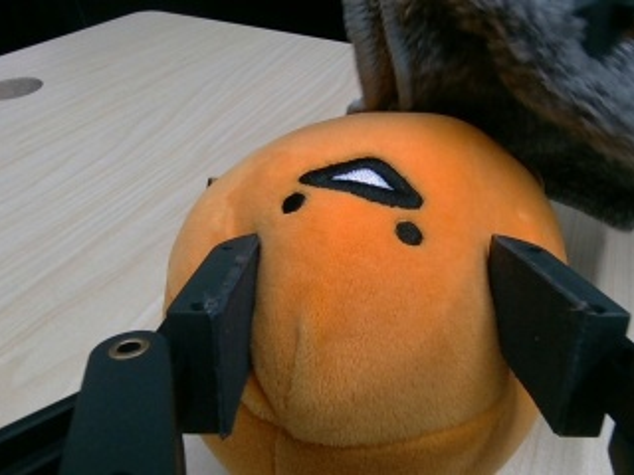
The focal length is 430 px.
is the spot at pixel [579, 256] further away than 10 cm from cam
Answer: Yes.
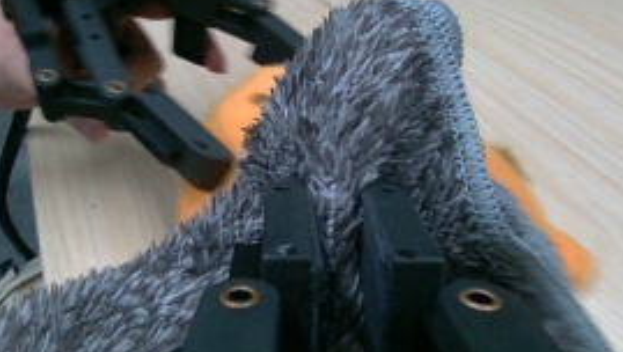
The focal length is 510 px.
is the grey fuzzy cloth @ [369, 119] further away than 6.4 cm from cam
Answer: Yes.
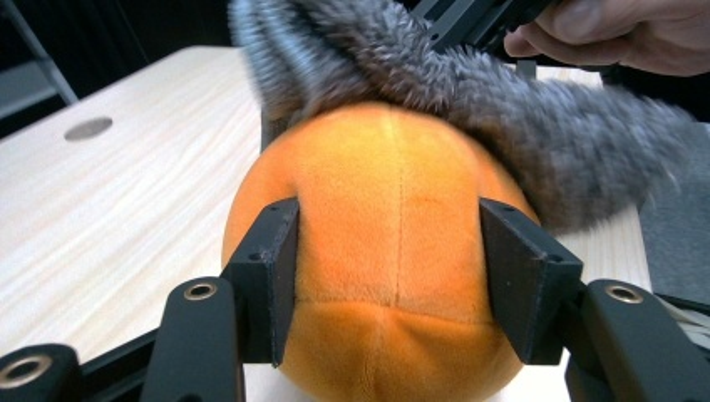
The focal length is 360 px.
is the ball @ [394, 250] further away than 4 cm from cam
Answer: Yes.
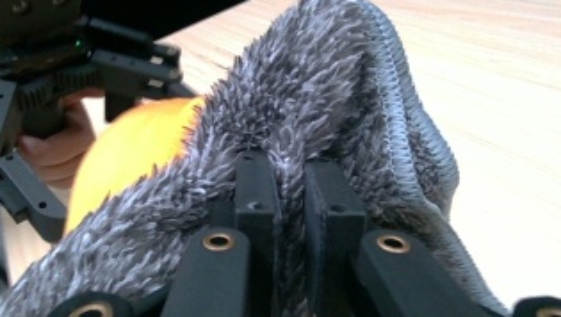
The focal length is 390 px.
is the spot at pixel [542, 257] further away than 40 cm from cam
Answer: No.
